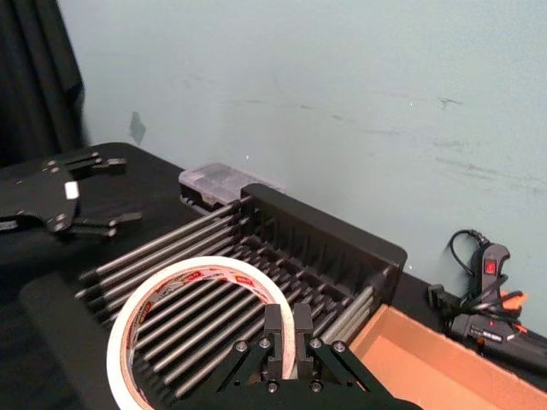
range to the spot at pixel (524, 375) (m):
0.32
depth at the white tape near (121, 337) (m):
0.17
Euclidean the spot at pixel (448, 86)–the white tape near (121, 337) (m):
0.35
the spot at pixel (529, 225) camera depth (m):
0.33
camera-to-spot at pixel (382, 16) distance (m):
0.34
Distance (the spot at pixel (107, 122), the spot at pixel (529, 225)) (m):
0.89
